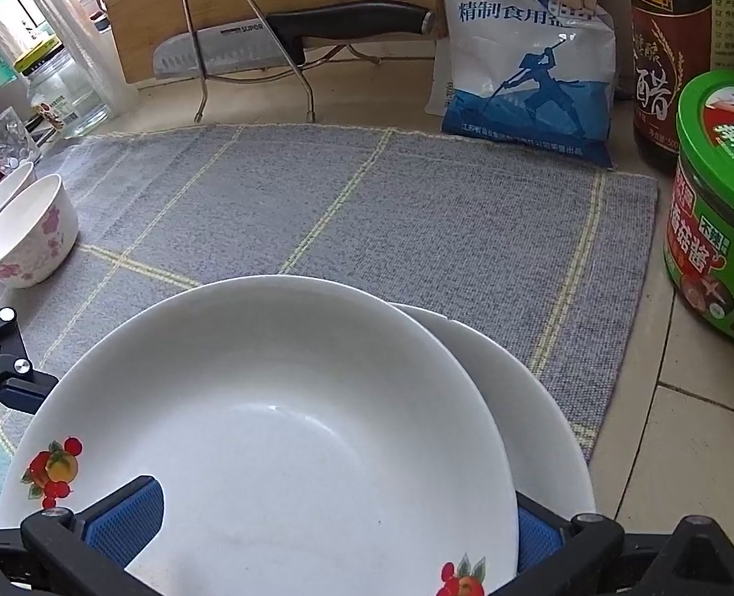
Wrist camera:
which of the blue-and-white bag at column 521, row 66 and the tiled counter at column 694, row 503 does the camera see from farther away blue-and-white bag
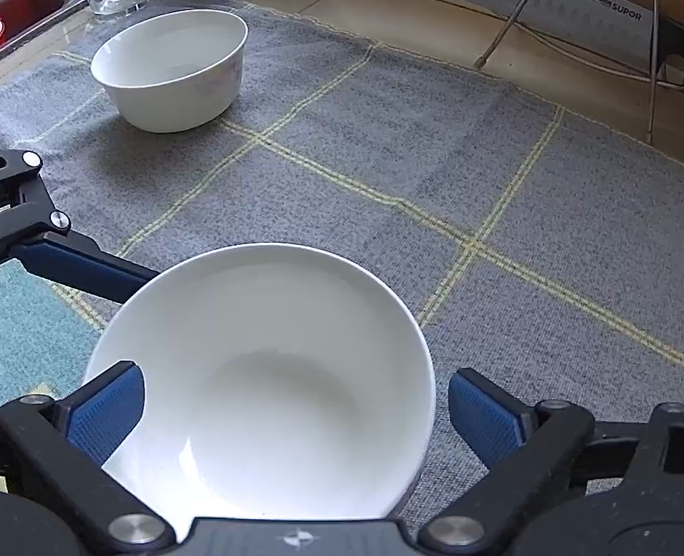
which of the spot at pixel column 148, row 263 and the shallow bowl at column 262, row 380 does the camera see from farther away spot at pixel column 148, row 263
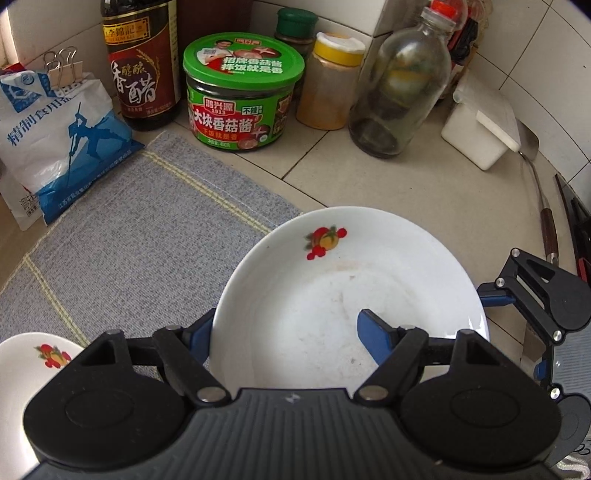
which of the white box at column 480, row 133 and the spot at pixel column 98, row 200 does the camera see from farther away white box at column 480, row 133
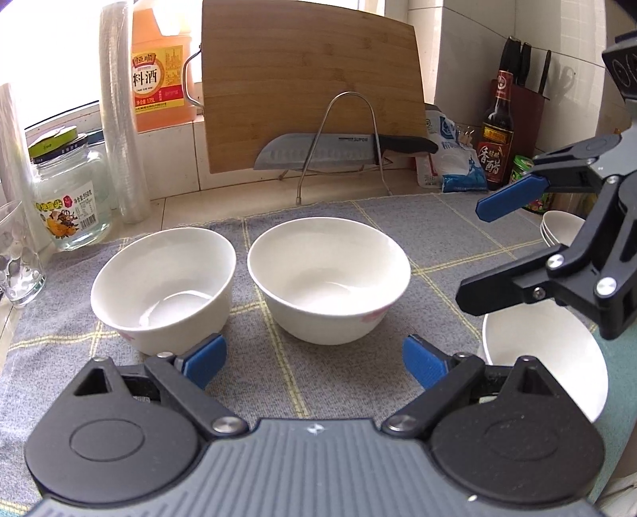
which of the pink-flowered bowl at column 328, row 280 and the cutting board at column 311, row 84 does the camera see from farther away cutting board
